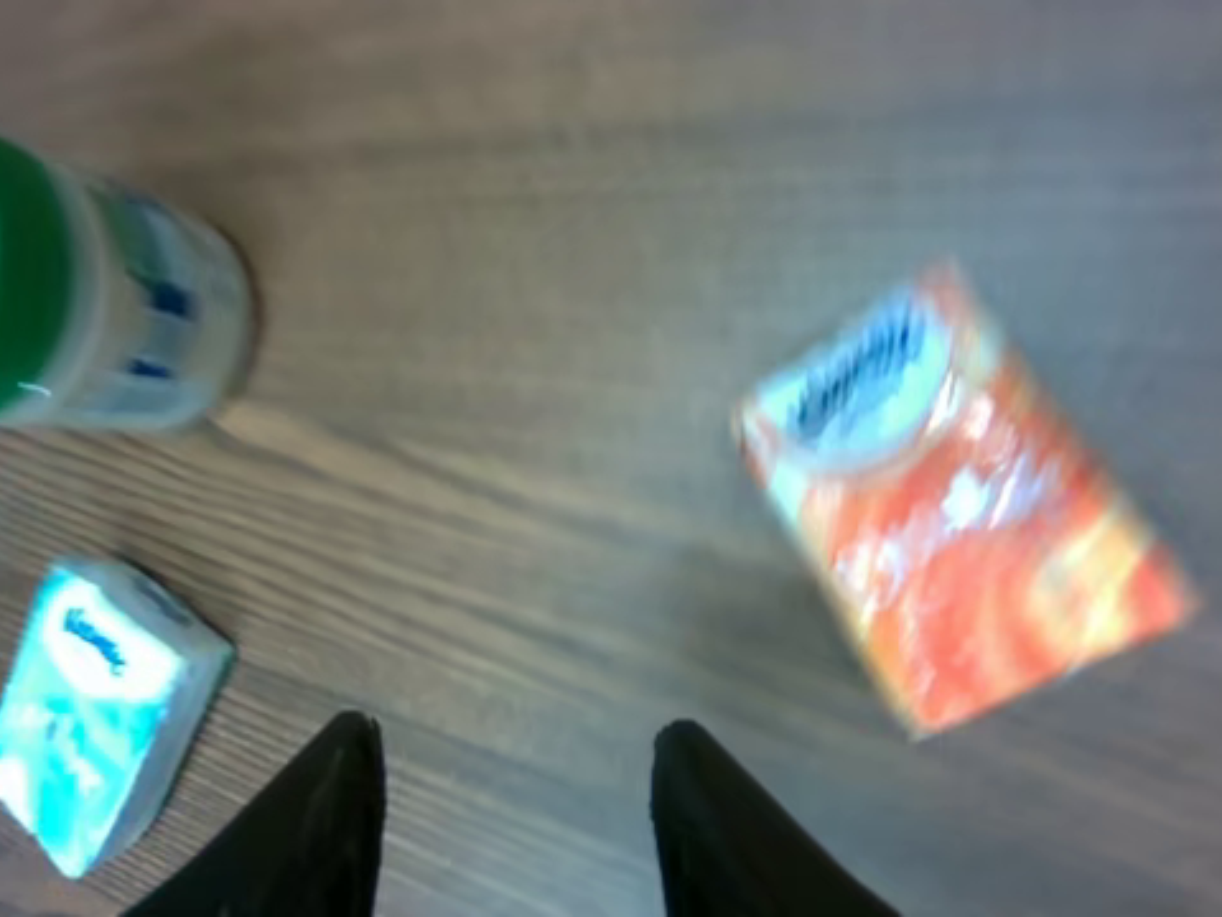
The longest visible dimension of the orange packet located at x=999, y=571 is 0.071 m.
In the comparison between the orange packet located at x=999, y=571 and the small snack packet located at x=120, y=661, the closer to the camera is the orange packet.
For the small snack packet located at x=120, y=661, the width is 0.054 m.
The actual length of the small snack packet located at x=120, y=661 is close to 0.079 m.
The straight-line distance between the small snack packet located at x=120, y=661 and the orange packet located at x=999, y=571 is 0.213 m.
